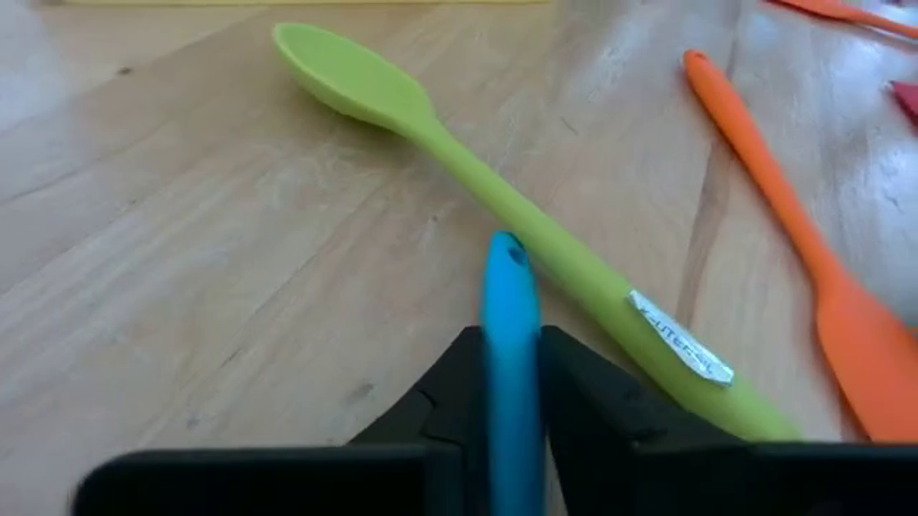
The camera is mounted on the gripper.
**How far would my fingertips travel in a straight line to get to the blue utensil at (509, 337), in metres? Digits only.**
0.012

